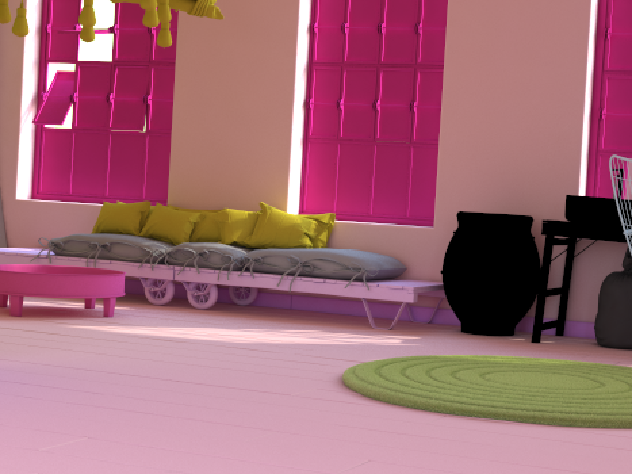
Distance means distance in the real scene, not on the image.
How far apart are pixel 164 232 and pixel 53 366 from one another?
3662mm

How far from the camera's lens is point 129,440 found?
4098mm

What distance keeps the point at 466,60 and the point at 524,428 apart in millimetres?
4622

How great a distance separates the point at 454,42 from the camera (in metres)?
8.82

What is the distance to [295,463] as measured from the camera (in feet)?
12.6

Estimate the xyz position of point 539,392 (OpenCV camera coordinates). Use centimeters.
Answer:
(100, 69, 529)

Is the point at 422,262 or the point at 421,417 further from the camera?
the point at 422,262

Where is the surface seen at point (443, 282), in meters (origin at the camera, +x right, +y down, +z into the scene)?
(0.88, 0.31, 8.29)

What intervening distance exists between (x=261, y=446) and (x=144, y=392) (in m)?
1.16

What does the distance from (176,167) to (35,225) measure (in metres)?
1.46

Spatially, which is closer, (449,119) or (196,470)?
(196,470)

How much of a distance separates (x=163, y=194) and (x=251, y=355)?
13.0 feet

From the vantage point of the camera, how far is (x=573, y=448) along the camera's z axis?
4.27m

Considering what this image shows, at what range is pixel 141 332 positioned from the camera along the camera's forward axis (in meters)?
7.30

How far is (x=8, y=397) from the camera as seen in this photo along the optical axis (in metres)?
4.86

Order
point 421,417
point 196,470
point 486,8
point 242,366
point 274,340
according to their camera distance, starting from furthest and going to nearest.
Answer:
point 486,8
point 274,340
point 242,366
point 421,417
point 196,470

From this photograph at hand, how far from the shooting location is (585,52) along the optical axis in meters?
8.37

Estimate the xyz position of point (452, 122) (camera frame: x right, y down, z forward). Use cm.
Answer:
(101, -85, 882)

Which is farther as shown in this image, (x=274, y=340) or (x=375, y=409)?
(x=274, y=340)

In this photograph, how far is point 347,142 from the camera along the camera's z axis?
945 centimetres

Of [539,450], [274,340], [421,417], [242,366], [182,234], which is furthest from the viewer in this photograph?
[182,234]

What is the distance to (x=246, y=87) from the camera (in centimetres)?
960

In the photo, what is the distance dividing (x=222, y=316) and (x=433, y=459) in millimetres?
4674
